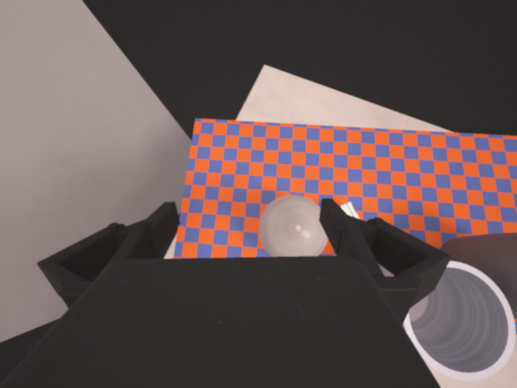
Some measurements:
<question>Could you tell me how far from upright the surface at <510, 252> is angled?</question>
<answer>0°</answer>
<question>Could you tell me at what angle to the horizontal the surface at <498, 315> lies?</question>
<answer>90°</answer>
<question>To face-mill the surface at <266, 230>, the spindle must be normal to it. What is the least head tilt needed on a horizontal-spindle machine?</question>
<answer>35°</answer>
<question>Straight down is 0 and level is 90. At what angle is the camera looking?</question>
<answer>12°</answer>
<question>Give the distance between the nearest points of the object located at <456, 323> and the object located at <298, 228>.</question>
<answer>5.7 cm</answer>
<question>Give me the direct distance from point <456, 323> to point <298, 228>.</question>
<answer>16.3 cm</answer>
